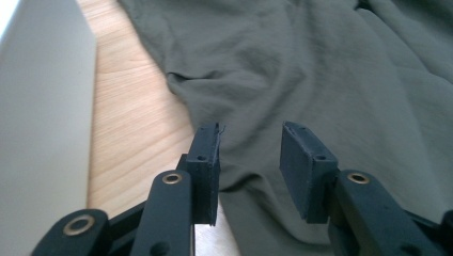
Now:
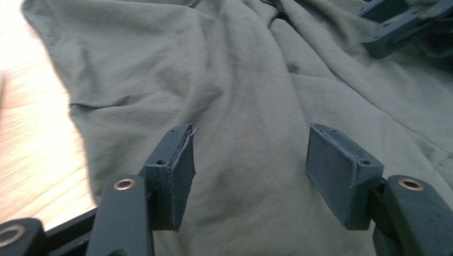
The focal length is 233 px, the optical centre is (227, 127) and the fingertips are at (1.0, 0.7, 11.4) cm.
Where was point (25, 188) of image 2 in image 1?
[125, 144]
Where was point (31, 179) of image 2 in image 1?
[131, 137]
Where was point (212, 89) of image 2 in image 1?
[299, 71]
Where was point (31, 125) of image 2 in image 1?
[125, 89]
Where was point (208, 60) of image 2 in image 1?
[294, 43]
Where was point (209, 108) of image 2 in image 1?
[295, 90]
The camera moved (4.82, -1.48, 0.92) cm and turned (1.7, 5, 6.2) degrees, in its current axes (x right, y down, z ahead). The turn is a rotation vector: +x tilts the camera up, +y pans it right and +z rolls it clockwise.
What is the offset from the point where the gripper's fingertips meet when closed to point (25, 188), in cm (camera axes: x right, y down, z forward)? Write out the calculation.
Match in image 1: (125, 144)
Lens distortion: small
With the camera's turn undone = (125, 144) rotated by (-1.7, -5, -6.2) degrees = (102, 164)
Shift in x = 102 - 25 = 77 px
Pixels from centre = 102 - 227 = -125 px
Depth = (focal length · move right - pixels from centre · move ahead) / shift = (233 · 4.82 - (-125) · 0.92) / 77 = (1123.06 - (-115)) / 77 = 1238.06 / 77 = 16.1 cm
Right of the camera = (x - centre x) · depth / focal length = (25 - 227) · 16.1 / 233 = -14.0 cm
Down from the camera = (y - centre y) · depth / focal length = (188 - 127) · 16.1 / 233 = 4.2 cm
From the fingertips = (right, down, depth) - fingertips = (-14.0, 4.2, 16.1) - (1.0, 0.7, 11.4) = (-15.0, 3.5, 4.7) cm
Between the fingers? no
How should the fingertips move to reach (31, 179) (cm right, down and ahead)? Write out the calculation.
Match in image 1: (131, 137)
Lens distortion: small
With the camera's turn undone = (131, 137) rotated by (-1.7, -5, -6.2) degrees = (108, 156)
Shift in x = 108 - 31 = 77 px
Pixels from centre = 108 - 227 = -119 px
Depth = (focal length · move right - pixels from centre · move ahead) / shift = (233 · 4.82 - (-119) · 0.92) / 77 = (1123.06 - (-109.48)) / 77 = 1232.54 / 77 = 16.0 cm
Right of the camera = (x - centre x) · depth / focal length = (31 - 227) · 16.0 / 233 = -13.5 cm
Down from the camera = (y - centre y) · depth / focal length = (179 - 127) · 16.0 / 233 = 3.6 cm
From the fingertips = (right, down, depth) - fingertips = (-13.5, 3.6, 16.0) - (1.0, 0.7, 11.4) = (-14.5, 2.9, 4.6) cm
Between the fingers? no
